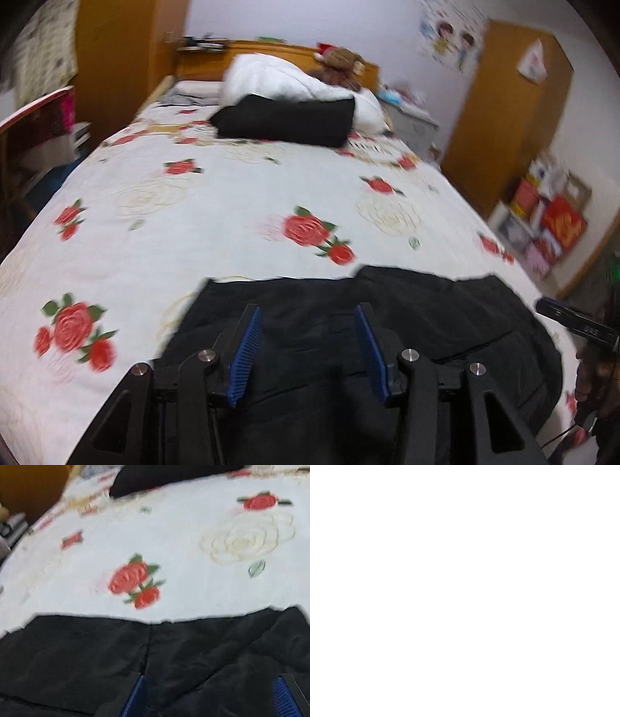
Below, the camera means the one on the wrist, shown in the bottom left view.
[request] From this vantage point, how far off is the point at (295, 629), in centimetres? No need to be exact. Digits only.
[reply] 18
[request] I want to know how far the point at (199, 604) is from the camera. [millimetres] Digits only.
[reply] 390
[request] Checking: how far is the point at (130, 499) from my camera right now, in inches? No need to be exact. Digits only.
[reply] 35
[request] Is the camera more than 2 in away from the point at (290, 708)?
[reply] Yes
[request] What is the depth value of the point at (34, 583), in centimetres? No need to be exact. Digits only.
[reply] 70
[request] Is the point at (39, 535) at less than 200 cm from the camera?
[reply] Yes
